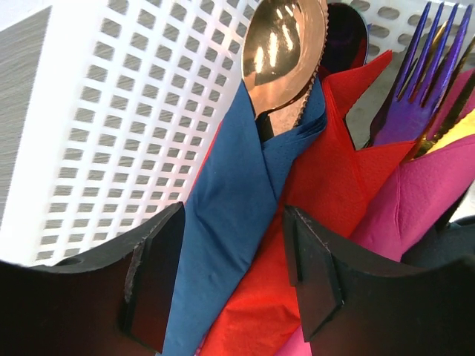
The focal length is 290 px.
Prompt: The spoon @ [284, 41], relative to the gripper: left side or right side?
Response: Right

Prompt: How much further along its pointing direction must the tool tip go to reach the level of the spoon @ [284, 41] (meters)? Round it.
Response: Approx. 0.05 meters

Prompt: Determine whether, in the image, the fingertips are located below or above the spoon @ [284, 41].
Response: Below

